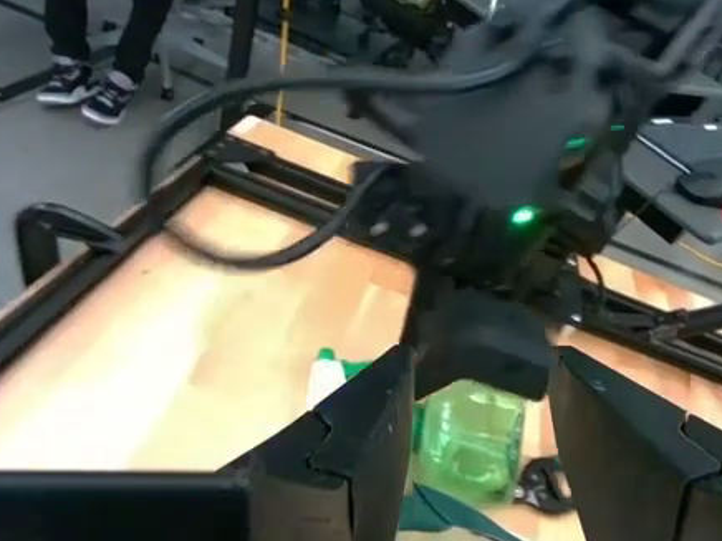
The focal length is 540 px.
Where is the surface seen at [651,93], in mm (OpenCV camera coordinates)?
(121, -74, 209)

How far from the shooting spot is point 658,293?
2.181ft

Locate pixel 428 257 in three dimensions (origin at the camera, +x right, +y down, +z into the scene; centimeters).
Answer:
(3.5, -0.7, 27.3)

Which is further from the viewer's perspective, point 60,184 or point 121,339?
point 60,184

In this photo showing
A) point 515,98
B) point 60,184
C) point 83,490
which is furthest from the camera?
point 60,184

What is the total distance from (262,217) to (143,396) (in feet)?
0.779

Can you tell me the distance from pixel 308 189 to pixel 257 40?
2.527 meters

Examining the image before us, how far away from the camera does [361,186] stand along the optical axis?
0.263m

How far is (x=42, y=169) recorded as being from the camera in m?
1.829

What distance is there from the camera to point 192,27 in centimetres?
273.2

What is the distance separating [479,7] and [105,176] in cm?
139.2

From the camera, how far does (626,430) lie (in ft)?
0.221

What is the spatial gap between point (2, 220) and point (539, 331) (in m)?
1.752

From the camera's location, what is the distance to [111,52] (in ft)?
7.362

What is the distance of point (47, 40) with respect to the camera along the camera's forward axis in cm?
247.6

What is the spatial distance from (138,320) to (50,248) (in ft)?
0.318

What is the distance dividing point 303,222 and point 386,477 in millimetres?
519

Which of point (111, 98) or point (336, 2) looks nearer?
point (111, 98)

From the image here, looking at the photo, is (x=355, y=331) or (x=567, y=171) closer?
(x=567, y=171)

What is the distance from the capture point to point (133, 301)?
448mm

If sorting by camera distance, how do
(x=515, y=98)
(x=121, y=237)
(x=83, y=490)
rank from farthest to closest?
(x=121, y=237) → (x=515, y=98) → (x=83, y=490)

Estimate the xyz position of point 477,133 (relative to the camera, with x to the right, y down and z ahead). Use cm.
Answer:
(4.6, -5.4, 20.7)

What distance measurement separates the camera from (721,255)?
2.823 metres
